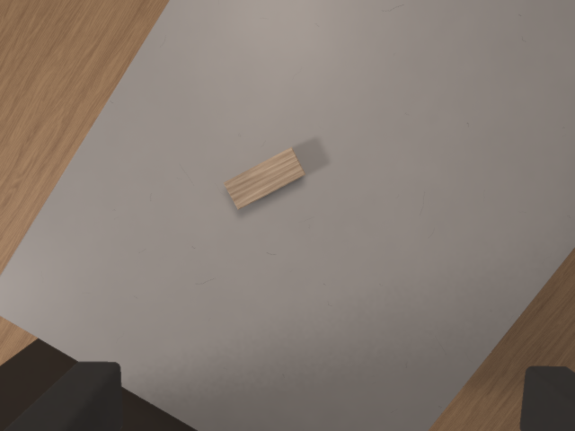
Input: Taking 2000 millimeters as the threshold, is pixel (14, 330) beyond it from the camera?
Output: No.
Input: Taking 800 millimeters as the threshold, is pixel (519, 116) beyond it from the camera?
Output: No.
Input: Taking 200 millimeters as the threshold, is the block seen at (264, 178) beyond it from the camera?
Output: Yes.
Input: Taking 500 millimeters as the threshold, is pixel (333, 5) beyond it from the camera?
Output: No.
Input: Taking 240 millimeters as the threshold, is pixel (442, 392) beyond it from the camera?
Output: Yes.
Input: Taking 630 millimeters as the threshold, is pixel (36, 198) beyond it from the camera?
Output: Yes.
